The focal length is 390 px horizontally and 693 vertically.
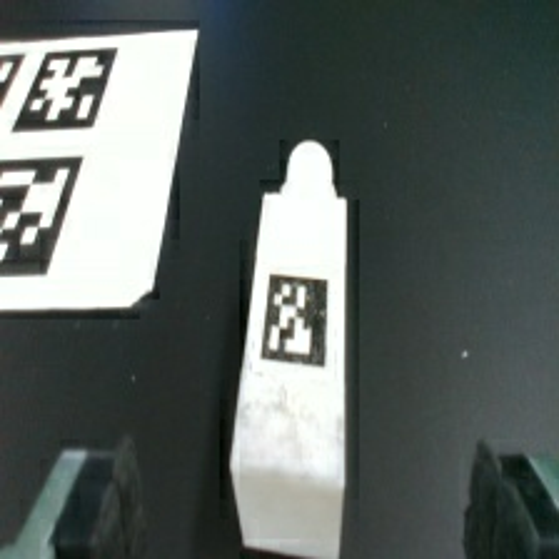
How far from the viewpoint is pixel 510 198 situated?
7.13 inches

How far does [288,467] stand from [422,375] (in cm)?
6.7

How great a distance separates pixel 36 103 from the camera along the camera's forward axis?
0.752 feet

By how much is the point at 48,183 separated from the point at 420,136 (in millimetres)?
190

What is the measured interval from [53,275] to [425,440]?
0.159 metres

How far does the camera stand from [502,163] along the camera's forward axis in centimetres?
19.1

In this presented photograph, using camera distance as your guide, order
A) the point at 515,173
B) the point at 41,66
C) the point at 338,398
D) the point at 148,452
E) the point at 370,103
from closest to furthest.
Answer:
the point at 338,398
the point at 148,452
the point at 515,173
the point at 370,103
the point at 41,66

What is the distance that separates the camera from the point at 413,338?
15.4 cm

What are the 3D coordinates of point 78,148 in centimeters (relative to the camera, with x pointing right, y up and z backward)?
(-10.9, 3.8, -21.1)

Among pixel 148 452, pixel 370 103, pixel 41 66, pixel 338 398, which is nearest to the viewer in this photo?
pixel 338 398

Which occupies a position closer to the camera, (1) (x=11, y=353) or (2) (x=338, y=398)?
(2) (x=338, y=398)

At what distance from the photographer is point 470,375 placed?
0.479 feet

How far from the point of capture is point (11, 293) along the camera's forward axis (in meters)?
0.173

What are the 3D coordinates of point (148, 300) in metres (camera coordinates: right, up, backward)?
(-0.057, -0.006, -0.168)

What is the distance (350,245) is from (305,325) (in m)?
0.060

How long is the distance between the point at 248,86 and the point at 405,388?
0.134 meters

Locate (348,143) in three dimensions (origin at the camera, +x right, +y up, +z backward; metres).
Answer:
(0.033, 0.038, -0.202)

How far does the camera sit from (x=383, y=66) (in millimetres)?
228

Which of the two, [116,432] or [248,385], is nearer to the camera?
[248,385]

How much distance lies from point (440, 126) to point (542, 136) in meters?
0.049

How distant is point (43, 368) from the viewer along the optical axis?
0.515 ft

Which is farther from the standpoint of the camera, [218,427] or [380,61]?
[380,61]

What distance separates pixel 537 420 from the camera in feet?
0.451
